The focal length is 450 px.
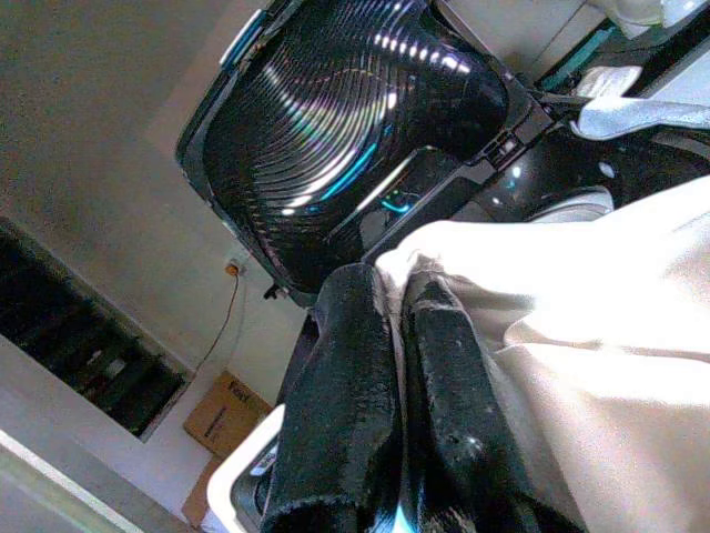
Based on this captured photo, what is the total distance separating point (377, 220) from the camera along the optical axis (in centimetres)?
70.5

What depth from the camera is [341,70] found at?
652 mm

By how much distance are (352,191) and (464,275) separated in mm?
605

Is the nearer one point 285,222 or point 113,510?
point 113,510

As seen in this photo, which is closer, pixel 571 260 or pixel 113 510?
pixel 571 260

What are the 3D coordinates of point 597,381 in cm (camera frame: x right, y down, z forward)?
(4.8, 2.3, 8.5)

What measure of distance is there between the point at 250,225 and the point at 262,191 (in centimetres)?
6.6

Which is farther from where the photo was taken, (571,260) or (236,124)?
(236,124)

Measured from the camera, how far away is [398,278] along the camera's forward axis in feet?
0.298

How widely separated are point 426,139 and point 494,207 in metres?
0.139

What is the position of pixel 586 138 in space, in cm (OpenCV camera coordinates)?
(25.0, -13.3, 46.7)

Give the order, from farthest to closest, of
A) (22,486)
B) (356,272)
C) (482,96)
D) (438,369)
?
(482,96)
(22,486)
(356,272)
(438,369)

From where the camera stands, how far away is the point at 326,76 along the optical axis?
2.171 feet

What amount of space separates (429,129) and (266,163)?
0.265 m

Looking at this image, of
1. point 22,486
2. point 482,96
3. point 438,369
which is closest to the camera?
point 438,369

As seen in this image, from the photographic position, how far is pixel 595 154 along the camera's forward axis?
0.503m

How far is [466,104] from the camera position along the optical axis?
0.615 metres

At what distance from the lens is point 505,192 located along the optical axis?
2.085ft

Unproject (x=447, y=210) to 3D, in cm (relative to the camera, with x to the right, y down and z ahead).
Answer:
(14.8, -8.1, 68.0)

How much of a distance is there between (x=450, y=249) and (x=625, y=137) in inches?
16.23

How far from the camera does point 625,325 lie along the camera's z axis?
0.090 m

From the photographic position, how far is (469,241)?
0.316 ft

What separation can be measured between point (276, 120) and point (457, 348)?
693mm
